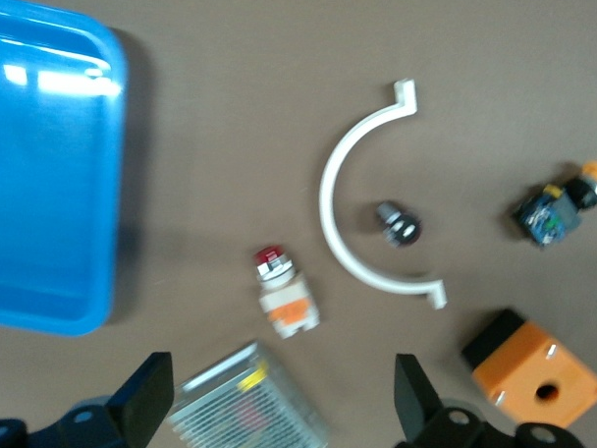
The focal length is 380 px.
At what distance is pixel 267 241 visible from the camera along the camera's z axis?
0.35 meters

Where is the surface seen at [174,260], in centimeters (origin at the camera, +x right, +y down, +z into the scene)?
(-11.5, 3.4, 35.5)

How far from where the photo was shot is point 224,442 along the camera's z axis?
361 millimetres

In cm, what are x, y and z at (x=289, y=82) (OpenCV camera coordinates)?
(-0.8, -11.8, 31.7)

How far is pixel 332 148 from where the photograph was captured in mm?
330

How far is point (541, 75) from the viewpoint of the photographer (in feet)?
1.03

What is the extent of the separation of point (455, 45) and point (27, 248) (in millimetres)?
415

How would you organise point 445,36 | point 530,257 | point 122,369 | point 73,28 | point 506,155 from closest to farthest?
point 73,28 < point 445,36 < point 506,155 < point 530,257 < point 122,369

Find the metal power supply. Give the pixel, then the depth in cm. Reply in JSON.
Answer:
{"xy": [250, 414], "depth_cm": 35.1}

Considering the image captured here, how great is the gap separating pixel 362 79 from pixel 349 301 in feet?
0.66

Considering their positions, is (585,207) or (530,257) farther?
(530,257)

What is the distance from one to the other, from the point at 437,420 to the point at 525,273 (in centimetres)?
30.8

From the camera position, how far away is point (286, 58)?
1.028 ft

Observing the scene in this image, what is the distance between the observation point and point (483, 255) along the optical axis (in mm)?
351

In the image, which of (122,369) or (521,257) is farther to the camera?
(122,369)

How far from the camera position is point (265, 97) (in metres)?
0.32

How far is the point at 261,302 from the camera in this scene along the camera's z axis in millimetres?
364

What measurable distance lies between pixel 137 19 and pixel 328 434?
1.409ft
